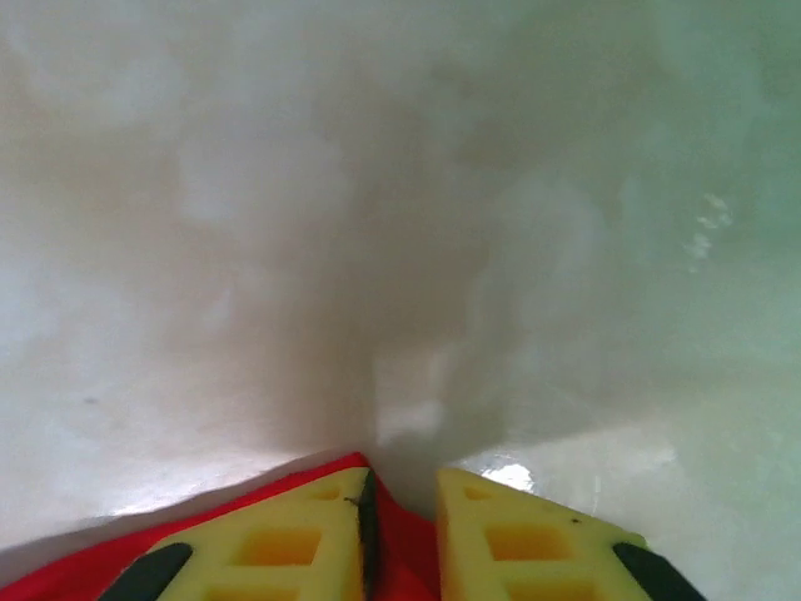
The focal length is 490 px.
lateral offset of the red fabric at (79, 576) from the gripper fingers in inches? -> 2.6 to the left
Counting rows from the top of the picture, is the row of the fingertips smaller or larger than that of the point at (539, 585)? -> smaller
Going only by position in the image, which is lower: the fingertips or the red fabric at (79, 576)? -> the red fabric at (79, 576)
